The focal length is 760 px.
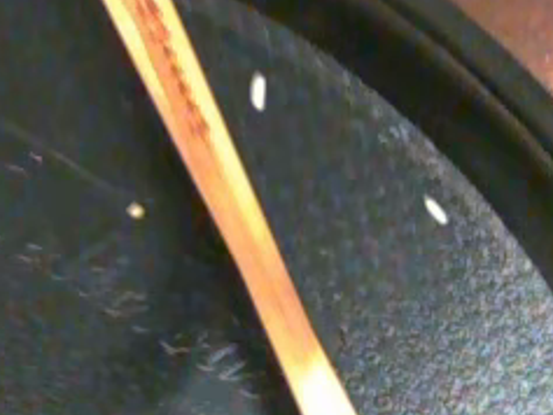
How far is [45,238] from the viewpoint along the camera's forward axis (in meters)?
0.148

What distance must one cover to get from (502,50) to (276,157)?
0.158 feet

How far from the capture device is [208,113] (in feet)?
0.462

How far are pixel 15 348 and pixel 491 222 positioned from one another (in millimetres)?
100

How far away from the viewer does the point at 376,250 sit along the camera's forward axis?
157 millimetres

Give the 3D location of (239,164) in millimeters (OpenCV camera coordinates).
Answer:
(-7, -8, 144)

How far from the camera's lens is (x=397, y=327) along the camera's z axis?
156mm

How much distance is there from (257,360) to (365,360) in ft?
0.071

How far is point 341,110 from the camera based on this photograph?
16.0 centimetres

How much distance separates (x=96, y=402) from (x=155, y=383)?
0.012m

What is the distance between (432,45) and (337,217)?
0.039 metres

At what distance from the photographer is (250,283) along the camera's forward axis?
147 mm

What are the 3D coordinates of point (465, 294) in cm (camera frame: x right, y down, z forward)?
(3.9, 1.8, 15.8)

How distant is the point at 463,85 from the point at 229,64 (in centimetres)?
4.7

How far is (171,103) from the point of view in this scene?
147 mm

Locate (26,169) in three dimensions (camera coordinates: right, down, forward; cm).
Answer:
(-5.0, -0.8, 15.0)

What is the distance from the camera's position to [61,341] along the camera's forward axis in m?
0.146

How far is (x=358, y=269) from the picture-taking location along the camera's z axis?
15.6 centimetres
